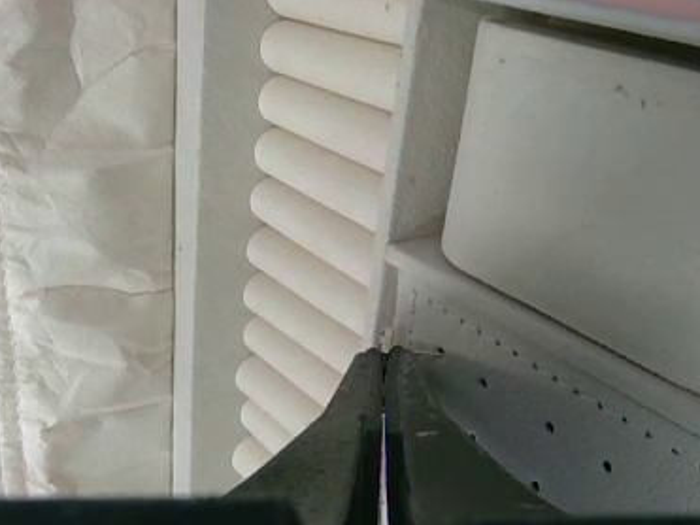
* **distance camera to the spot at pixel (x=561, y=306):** 4.6 inches
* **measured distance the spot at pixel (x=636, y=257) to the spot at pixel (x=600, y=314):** 0.4 inches
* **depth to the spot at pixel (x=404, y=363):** 5.4 inches
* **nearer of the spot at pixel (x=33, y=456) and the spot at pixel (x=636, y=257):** the spot at pixel (x=636, y=257)
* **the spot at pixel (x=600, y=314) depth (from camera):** 4.4 inches
